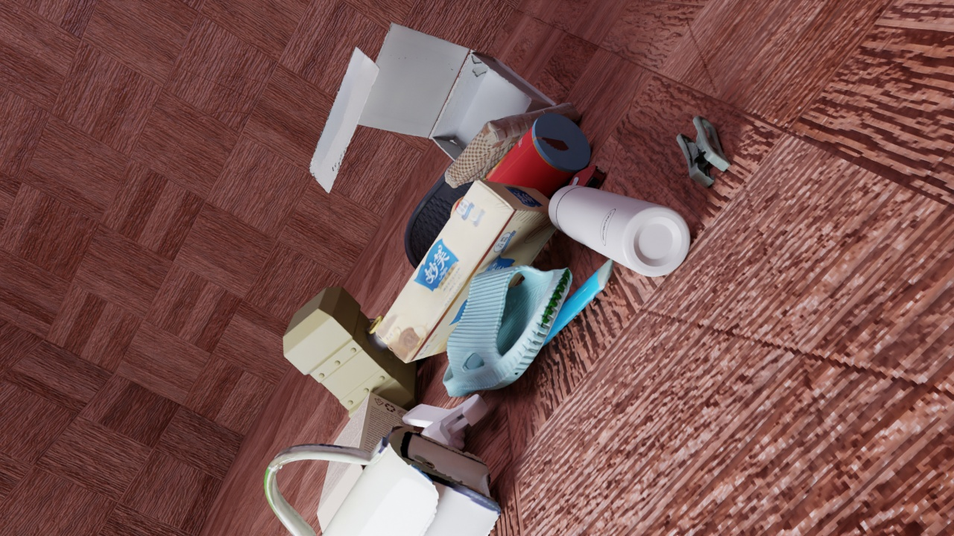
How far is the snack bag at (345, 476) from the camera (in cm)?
81.8
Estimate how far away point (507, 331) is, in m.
0.644
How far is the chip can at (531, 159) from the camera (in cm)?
89.3
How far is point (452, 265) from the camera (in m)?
0.734
